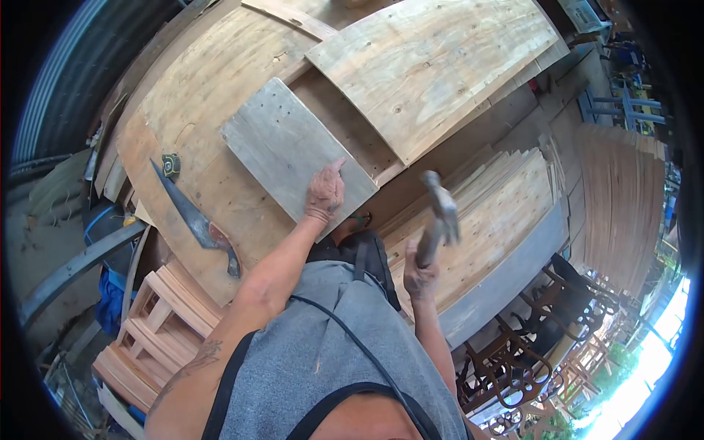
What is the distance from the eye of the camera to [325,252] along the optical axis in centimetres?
63.0

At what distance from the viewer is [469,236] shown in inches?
40.98

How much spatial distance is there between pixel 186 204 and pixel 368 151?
0.570 m

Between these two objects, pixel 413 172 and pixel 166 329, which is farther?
pixel 413 172

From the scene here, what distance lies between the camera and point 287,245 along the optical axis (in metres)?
0.408

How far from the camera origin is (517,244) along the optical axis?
3.602 feet

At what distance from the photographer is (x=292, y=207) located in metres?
0.527

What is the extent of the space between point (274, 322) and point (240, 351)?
0.269ft

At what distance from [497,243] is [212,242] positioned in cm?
132.4

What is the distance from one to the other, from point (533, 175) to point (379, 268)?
3.642ft

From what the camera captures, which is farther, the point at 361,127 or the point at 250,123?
the point at 361,127

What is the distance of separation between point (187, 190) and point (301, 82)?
46.3 centimetres

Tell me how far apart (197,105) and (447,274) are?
128.1 centimetres

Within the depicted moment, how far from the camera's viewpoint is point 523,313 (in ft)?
5.815

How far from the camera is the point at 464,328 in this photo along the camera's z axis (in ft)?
3.888

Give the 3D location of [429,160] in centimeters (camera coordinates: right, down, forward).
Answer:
(49.3, -38.8, 131.3)

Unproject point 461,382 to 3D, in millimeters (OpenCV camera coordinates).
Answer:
(1226, 1776, 1804)

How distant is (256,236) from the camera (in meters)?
0.608

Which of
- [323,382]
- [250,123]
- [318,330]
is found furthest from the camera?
[250,123]

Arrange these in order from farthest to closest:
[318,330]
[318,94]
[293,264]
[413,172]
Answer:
[413,172] > [318,94] > [293,264] > [318,330]

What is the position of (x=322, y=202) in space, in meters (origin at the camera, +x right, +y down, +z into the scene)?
(-0.061, -0.044, 0.478)

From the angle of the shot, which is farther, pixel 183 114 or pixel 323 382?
pixel 183 114

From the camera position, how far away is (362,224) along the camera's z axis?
1.340m
